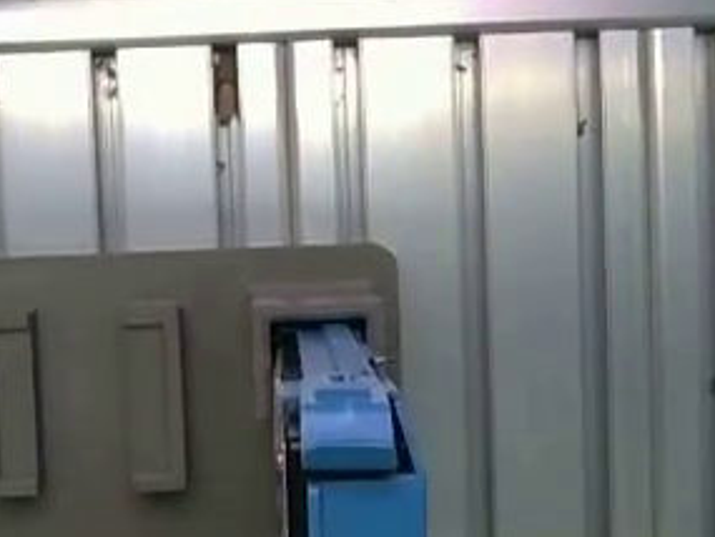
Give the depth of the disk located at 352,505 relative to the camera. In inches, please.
approximately 6.9 in
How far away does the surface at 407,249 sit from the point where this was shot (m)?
approximately 0.334 m
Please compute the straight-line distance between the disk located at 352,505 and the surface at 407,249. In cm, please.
approximately 16.7 cm
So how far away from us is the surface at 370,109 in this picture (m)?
approximately 0.329 m
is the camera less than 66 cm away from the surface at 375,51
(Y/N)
Y
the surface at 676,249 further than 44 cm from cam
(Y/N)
N
